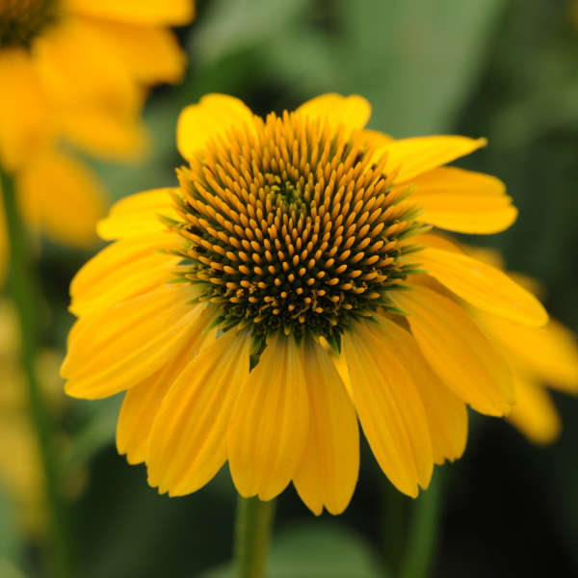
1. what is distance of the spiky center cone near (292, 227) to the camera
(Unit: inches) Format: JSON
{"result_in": 7.1}
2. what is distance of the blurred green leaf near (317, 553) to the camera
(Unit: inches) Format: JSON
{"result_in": 10.2}
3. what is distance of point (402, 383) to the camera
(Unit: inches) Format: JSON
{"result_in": 6.9}
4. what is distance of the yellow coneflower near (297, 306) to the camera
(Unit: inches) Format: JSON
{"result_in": 7.0}
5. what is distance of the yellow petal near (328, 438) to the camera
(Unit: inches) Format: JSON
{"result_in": 6.8}
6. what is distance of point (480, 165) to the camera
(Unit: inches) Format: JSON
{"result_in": 13.0}
